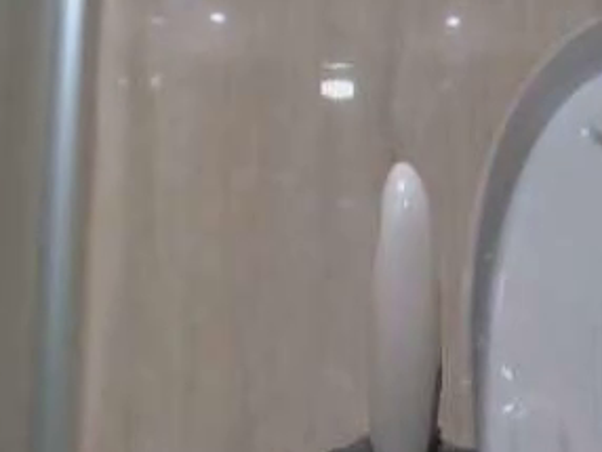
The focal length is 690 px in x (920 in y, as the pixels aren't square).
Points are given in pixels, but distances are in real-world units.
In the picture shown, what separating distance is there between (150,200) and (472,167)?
1.301ft

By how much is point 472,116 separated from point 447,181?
71 millimetres

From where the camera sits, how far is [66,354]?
0.821 metres

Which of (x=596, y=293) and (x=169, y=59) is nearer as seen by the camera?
(x=596, y=293)

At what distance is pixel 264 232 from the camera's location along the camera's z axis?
2.760 feet

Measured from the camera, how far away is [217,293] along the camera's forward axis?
0.834 meters

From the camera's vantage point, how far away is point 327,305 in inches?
31.94

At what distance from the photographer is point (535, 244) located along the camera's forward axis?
1.594 feet

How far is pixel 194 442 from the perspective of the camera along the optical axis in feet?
2.626

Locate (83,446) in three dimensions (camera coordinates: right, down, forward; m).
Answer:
(-0.251, 0.193, 0.817)

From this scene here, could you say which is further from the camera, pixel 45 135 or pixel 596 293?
pixel 45 135

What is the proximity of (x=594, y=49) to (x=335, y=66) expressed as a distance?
36.7 centimetres

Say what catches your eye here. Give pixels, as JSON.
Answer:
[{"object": "handle", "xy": [400, 312]}]

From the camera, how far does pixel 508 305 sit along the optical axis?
467mm

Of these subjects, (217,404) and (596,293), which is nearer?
(596,293)

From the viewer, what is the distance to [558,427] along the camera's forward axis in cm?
42.4

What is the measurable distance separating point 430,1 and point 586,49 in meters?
0.327

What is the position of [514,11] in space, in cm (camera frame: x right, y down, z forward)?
(26.8, -20.3, 84.8)
